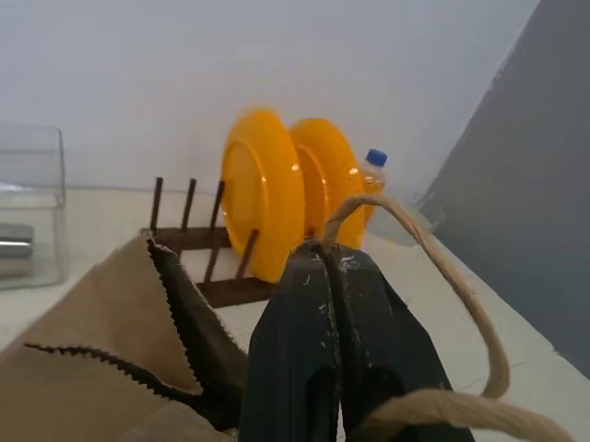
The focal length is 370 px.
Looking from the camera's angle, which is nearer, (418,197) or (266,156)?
(266,156)

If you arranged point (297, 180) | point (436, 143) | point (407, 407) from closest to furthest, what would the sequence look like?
point (407, 407)
point (297, 180)
point (436, 143)

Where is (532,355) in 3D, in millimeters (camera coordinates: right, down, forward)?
(354, 198, 540)

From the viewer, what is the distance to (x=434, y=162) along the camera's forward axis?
0.853 m

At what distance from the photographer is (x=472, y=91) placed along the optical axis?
76.8cm

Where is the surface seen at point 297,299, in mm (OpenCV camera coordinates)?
(0, 14, 68)

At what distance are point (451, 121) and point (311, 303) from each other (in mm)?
838

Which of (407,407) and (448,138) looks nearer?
(407,407)

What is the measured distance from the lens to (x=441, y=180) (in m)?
0.869

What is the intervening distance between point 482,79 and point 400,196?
0.296 m

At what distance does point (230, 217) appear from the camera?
466 mm

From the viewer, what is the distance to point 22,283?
339 mm

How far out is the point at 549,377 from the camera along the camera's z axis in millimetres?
511

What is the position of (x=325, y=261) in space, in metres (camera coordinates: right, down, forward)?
(0.007, 0.009, 0.084)

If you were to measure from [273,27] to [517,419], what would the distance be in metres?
0.536

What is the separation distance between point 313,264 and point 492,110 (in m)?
0.837

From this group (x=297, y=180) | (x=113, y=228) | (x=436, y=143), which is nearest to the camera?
(x=297, y=180)

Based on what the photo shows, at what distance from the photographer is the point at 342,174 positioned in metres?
0.378

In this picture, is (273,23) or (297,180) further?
(273,23)

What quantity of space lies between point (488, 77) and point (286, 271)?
0.857 m

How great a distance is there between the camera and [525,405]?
44.5cm

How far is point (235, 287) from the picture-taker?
41.2 centimetres
